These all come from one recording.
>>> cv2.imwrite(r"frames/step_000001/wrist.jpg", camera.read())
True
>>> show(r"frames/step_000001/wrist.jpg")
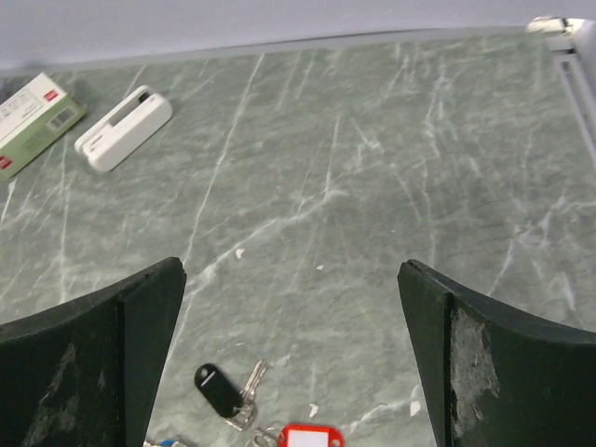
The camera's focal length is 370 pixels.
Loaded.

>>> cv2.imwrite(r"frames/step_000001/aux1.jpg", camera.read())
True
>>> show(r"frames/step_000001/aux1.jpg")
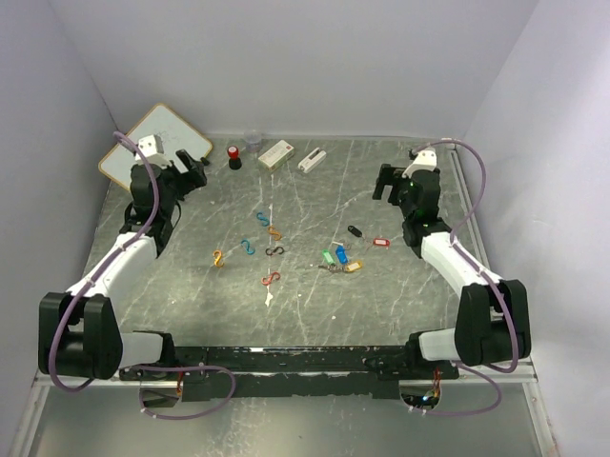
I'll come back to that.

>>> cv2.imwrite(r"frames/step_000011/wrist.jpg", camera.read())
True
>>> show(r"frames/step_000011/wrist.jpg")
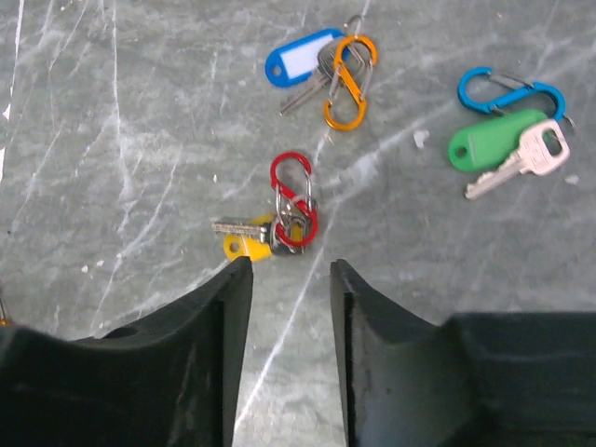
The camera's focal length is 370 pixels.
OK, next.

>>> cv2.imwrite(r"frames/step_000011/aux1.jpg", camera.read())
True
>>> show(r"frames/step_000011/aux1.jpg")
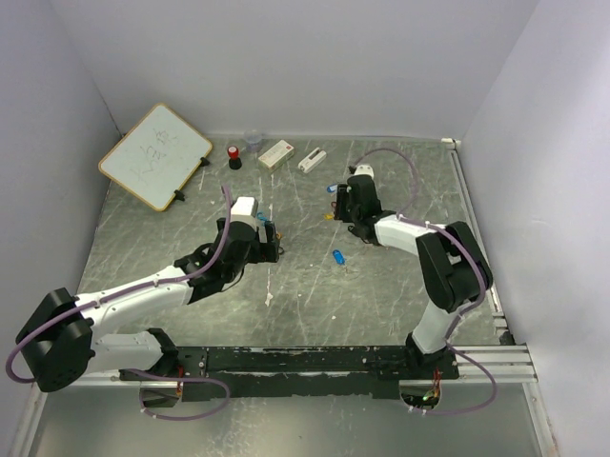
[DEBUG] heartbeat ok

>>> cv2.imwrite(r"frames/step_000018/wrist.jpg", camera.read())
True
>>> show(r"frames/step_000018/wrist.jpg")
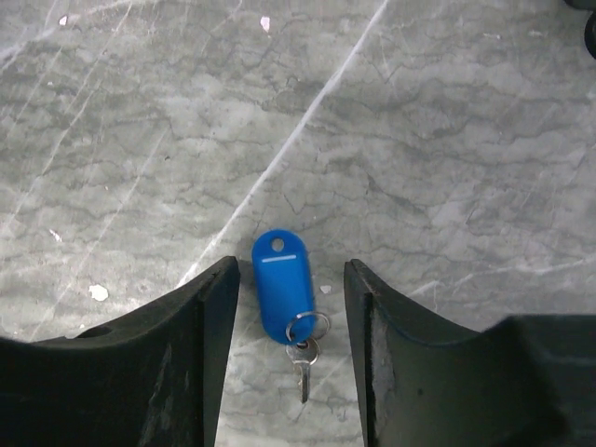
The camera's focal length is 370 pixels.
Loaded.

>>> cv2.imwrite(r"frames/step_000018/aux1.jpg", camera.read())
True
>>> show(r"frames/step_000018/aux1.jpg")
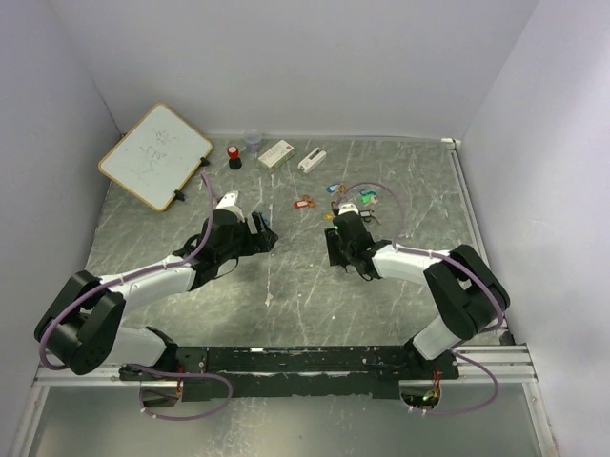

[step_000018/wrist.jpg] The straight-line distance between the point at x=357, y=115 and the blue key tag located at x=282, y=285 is 74 mm.
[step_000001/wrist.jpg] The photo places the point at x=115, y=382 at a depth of 95 mm.
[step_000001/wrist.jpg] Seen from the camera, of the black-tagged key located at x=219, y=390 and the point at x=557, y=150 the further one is the point at x=557, y=150.
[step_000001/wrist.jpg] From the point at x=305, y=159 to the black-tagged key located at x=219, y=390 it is 227 mm.
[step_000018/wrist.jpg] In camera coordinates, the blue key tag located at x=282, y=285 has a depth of 149 mm.
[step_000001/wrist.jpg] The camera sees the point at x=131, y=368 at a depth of 104 mm.
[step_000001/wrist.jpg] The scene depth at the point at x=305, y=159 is 377 mm.
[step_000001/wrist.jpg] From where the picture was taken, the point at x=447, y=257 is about 323 mm away.
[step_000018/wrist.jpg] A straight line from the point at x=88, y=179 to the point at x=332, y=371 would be 131 mm long.
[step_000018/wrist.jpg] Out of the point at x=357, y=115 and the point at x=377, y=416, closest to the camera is the point at x=377, y=416.
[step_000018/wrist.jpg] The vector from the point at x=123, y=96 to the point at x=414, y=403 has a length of 148 mm.
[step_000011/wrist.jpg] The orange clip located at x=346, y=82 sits 194 mm from the camera.
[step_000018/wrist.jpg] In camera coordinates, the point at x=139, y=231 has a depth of 153 mm.
